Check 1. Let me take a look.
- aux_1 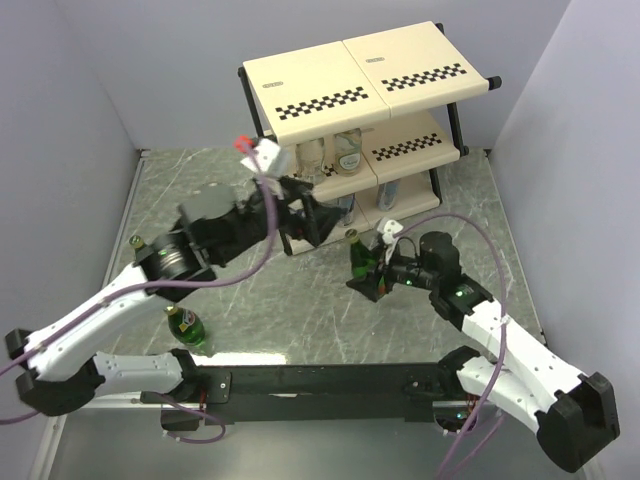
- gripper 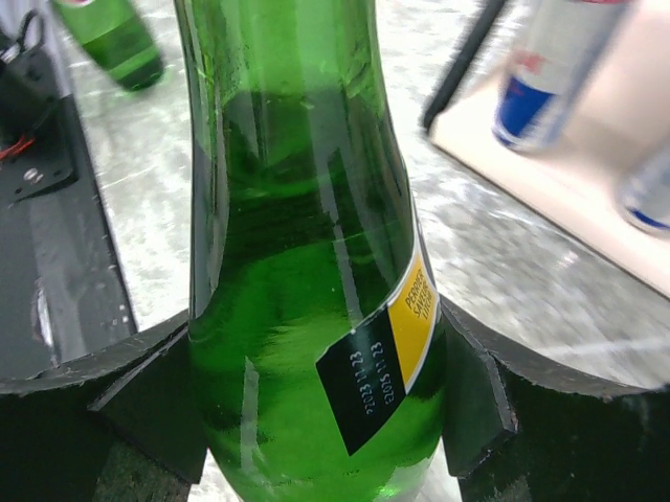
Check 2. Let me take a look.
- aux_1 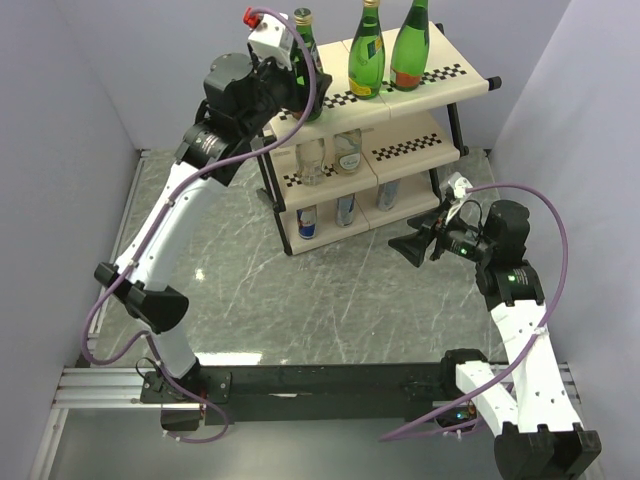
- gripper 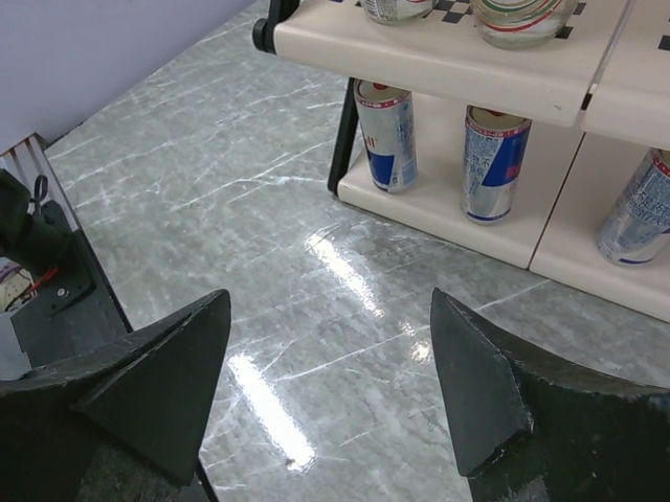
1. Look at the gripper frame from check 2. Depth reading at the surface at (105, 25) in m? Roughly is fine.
0.69 meters
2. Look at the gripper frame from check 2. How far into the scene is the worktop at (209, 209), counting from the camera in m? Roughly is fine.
0.56 meters
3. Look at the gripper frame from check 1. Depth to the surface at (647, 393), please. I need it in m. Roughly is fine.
0.04 meters
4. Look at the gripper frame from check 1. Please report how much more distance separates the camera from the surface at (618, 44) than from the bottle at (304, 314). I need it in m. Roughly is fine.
0.28 meters
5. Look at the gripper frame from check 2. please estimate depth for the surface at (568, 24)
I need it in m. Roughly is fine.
0.26 meters
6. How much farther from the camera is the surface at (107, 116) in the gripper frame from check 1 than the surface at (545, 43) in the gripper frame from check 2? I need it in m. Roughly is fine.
0.18 meters
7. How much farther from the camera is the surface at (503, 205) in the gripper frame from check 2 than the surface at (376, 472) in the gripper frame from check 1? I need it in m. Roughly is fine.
0.31 meters
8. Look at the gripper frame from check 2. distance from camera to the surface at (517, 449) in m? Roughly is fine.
0.08 meters
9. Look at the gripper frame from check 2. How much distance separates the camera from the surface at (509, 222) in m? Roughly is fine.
0.42 meters
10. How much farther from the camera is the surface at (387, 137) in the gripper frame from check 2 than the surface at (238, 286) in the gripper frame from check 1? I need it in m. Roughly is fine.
0.32 meters
